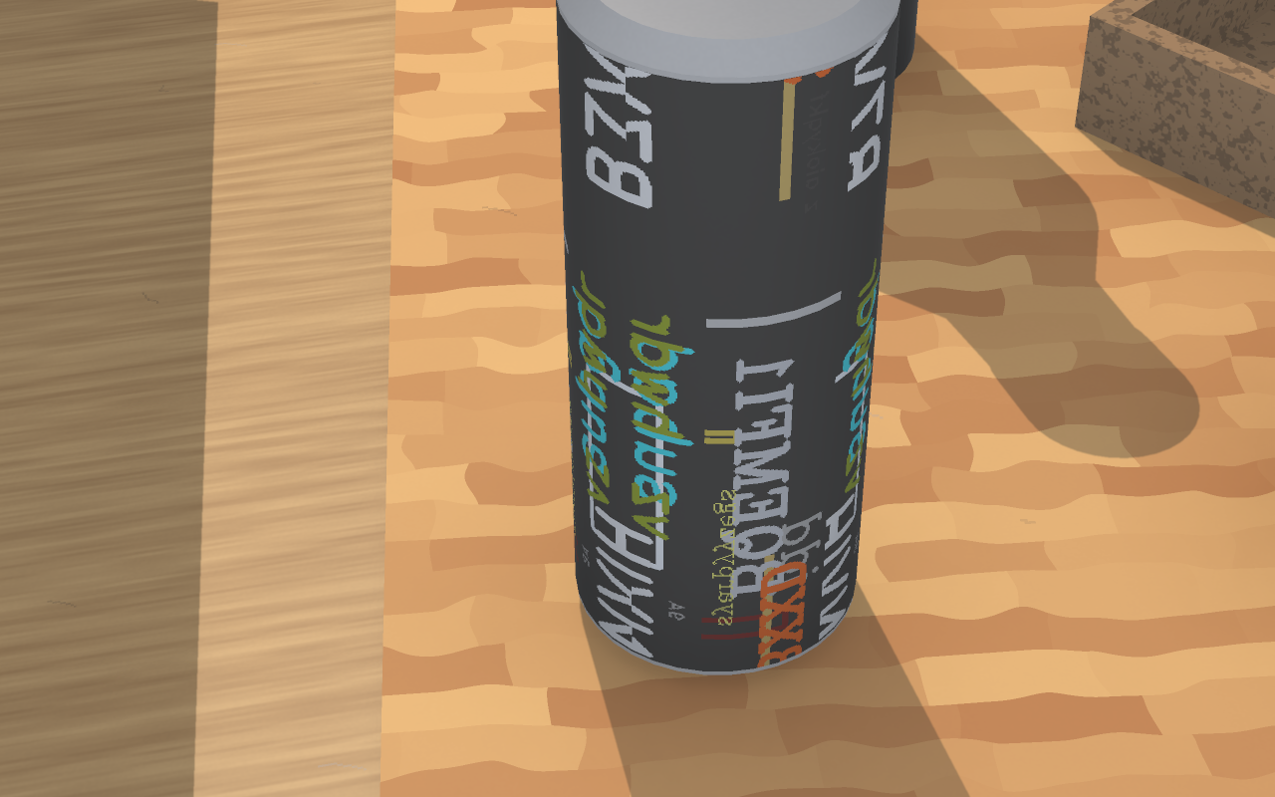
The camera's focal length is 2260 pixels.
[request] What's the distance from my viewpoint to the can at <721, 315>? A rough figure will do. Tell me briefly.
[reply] It's roughly 14 inches from the lens.
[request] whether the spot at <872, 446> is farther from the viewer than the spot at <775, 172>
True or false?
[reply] true
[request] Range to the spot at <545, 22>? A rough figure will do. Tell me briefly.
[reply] Its depth is about 23 inches.
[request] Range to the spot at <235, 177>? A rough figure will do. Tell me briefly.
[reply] Around 21 inches.
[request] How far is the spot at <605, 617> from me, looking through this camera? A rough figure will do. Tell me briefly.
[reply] The depth is 16 inches.
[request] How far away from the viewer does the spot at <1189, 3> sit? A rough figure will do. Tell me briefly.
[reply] It's 22 inches away.
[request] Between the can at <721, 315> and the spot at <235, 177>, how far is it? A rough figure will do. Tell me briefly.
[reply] Approximately 9 inches.
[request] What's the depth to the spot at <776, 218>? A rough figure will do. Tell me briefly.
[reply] 14 inches from the camera.
